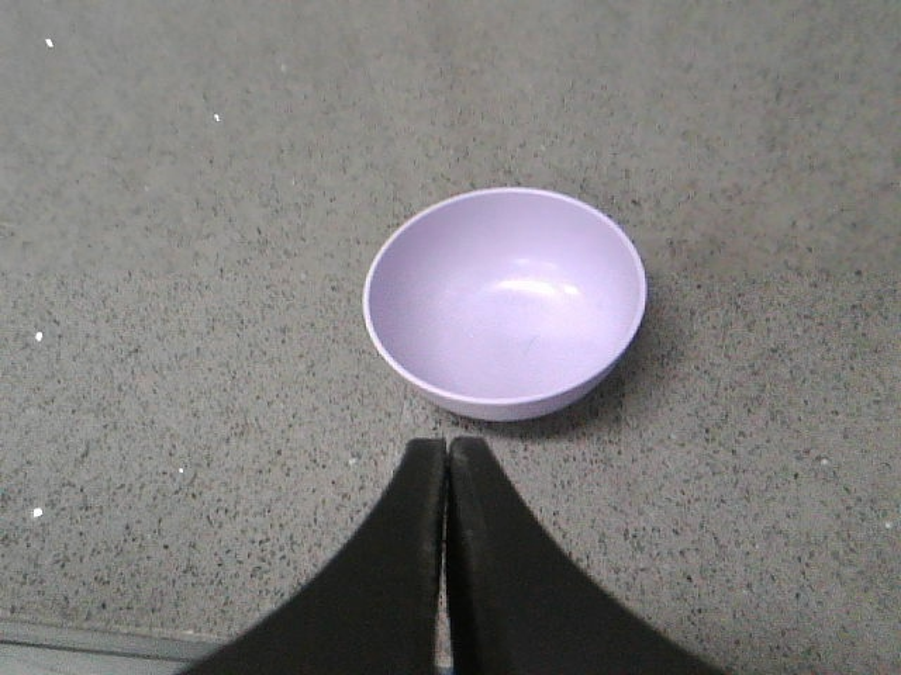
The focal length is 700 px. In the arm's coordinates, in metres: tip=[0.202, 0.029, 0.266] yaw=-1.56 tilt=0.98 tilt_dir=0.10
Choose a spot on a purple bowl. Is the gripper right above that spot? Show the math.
Purple bowl: at (503, 300)
Going straight down, the gripper lands at: (495, 673)
Gap right in the picture ≈ 0.012 m
Gap up in the picture ≈ 0.182 m
Picture right, in the arm's axes = (cos(yaw), sin(yaw)) = (cos(-1.56), sin(-1.56)) = (0.011, -1.000)
Picture up, in the arm's axes = (-sin(yaw), cos(yaw)) = (1.000, 0.011)
Move = gap right × picture right + gap up × picture up = 0.012 × (0.011, -1.000) + 0.182 × (1.000, 0.011) = (0.182, -0.010) m
New position = tip + move = (0.202, 0.029) + (0.182, -0.010) = (0.384, 0.019) m
Length of the move = √(0.182² + (-0.010)²) = 0.182 m
Lined up (within 0.02 m)? 0.182 ≥ 0.02, so no
